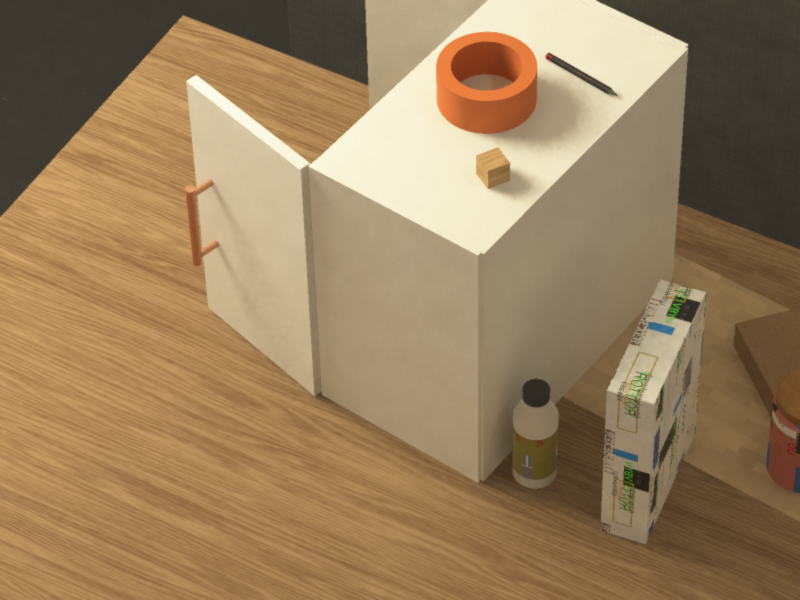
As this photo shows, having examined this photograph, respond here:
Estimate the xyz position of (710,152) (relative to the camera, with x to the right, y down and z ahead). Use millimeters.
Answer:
(402, -191, 3979)

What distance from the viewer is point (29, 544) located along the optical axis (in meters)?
3.344

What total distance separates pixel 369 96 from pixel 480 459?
0.520 m

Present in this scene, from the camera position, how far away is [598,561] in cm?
331.3

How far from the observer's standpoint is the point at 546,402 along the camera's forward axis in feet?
10.820

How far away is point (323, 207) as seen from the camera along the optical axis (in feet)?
10.638

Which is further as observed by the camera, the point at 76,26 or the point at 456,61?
the point at 76,26

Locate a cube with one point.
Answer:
(493, 168)

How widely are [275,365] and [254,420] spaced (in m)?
0.085

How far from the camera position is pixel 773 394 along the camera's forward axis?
341.7cm

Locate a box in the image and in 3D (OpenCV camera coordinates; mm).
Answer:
(652, 411), at (260, 115, 3164)

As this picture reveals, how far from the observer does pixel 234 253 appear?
11.286 ft

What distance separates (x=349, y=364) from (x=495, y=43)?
1.321ft

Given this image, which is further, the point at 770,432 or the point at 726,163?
the point at 726,163

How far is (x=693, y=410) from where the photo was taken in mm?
3379

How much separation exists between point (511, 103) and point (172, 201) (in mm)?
623

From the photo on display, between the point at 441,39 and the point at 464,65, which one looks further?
the point at 441,39

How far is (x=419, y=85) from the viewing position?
129.62 inches

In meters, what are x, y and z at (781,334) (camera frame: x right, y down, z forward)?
(0.432, 0.039, 3.477)
